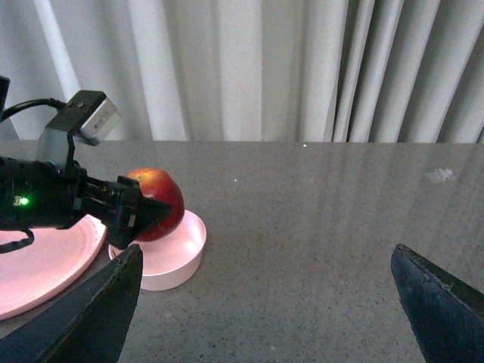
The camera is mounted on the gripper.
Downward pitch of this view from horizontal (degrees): 32°
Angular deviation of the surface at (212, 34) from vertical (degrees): 5°
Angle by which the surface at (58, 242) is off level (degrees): 1°
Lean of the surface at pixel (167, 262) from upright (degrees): 89°
